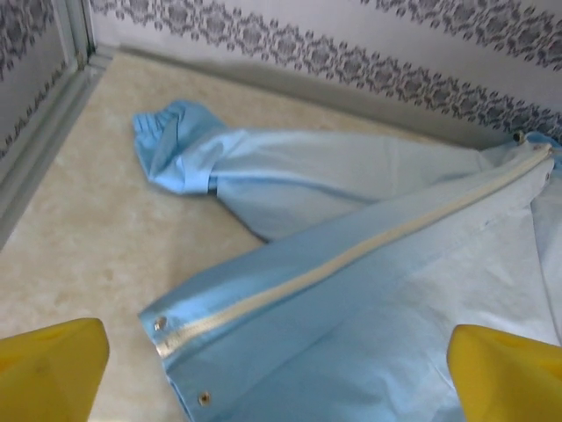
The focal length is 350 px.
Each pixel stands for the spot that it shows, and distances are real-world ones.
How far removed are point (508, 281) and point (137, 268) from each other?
0.469 meters

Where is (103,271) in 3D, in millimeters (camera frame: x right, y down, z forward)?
(-187, 62, 373)

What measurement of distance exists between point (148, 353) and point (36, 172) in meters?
0.271

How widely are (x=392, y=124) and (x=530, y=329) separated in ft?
1.388

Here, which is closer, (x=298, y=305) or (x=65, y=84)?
(x=298, y=305)

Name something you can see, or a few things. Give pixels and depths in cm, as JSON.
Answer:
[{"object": "gathered cuff", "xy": [162, 145], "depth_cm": 43.9}, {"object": "zipper", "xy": [351, 255], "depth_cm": 40.9}]

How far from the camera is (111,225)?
40.3cm

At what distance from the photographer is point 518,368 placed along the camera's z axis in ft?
0.226

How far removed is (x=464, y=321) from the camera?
0.414 m

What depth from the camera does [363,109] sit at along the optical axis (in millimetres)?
660

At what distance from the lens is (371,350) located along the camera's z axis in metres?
0.357

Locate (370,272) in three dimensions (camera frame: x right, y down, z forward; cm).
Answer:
(11.1, 6.9, 40.4)

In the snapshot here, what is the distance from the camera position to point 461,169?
0.537 m

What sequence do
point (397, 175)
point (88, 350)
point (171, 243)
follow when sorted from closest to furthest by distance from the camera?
point (88, 350), point (171, 243), point (397, 175)

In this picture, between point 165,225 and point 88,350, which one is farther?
point 165,225

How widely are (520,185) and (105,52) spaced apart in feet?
2.237

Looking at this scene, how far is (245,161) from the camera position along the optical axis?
43.2cm

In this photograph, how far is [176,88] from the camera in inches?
21.69
